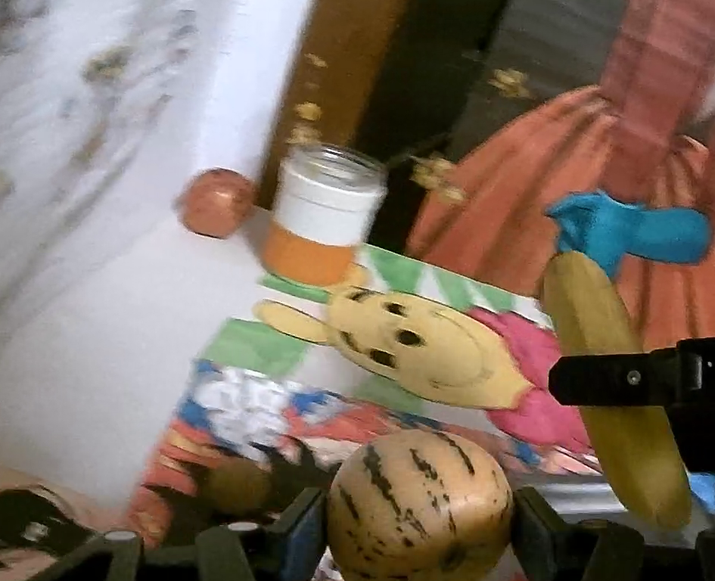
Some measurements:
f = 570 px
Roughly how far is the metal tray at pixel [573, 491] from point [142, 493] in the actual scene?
251 mm.
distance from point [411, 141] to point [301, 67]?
269 mm.
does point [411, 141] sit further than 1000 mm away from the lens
No.
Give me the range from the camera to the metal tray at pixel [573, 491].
314 mm.
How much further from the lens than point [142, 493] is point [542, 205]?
507 mm.
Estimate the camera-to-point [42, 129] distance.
246 mm.
